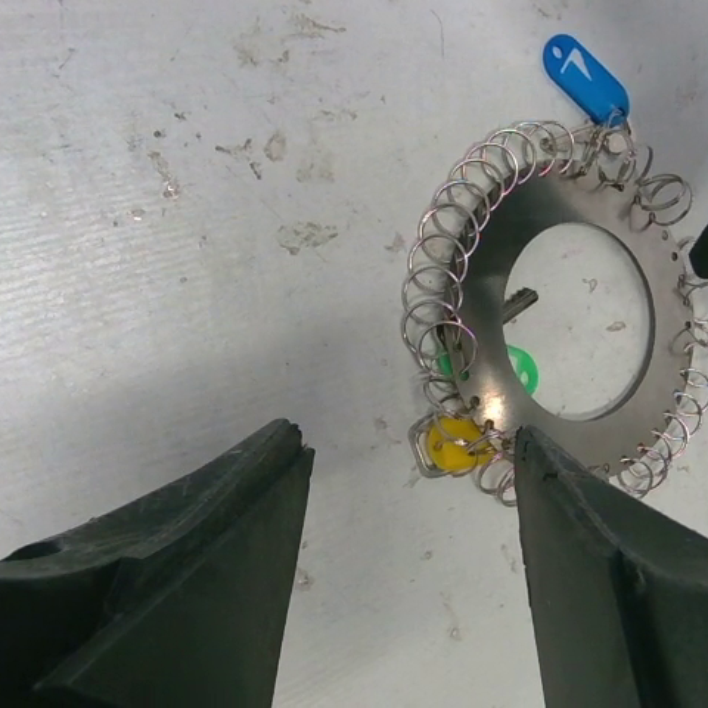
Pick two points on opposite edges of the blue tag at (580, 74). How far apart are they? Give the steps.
Physical span ≈ 5.0 cm
Opposite edges: (547, 40), (625, 121)
Span in pixels = √((625 - 547)² + (121 - 40)²) = 112 px
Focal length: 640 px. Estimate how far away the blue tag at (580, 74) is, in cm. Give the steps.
Distance = focal length · physical span / span in pixels = 640 · 5.0 / 112 = 28.6 cm
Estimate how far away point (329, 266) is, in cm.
23.3
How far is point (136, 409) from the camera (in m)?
0.206
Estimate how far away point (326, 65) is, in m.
0.231
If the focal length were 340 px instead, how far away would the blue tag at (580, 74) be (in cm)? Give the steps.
Distance = focal length · physical span / span in pixels = 340 · 5.0 / 112 = 15.2 cm
